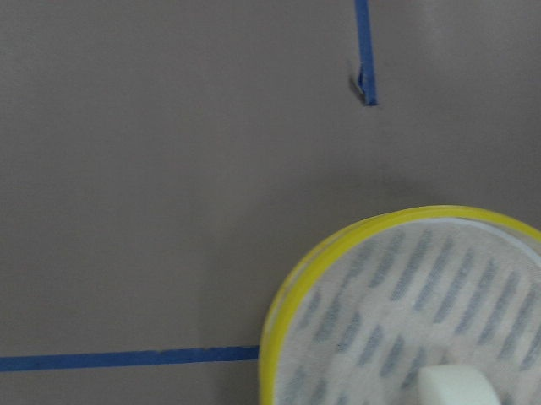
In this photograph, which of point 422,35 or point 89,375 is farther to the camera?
point 422,35

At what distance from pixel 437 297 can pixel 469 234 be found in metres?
0.045

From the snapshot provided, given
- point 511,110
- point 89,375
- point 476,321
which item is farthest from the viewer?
point 511,110

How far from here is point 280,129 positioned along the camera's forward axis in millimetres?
288

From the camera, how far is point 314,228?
0.281m

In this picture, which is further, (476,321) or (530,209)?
(530,209)

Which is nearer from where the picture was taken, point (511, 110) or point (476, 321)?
point (476, 321)

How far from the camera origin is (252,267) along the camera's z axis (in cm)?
27.9

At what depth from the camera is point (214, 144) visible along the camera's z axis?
28.6 centimetres

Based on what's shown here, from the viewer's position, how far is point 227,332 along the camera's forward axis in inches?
10.82

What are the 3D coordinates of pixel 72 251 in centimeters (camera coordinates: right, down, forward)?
(-14.1, 3.3, 27.8)

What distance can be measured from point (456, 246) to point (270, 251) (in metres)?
0.122

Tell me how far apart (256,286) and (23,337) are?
0.167 meters

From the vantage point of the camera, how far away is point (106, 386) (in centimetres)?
27.1

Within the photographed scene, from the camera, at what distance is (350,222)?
0.282m

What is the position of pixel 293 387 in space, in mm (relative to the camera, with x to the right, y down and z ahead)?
(14, 113, 241)

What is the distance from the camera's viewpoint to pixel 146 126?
28.6cm

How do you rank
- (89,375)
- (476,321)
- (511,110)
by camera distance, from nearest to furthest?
(476,321) → (89,375) → (511,110)

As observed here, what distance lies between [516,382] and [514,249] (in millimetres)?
85

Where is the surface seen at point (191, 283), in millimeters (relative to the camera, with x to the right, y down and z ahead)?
(-56, 57, 278)

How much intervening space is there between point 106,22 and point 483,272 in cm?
31.9

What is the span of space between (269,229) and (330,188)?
53 millimetres

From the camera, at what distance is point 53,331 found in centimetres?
27.3
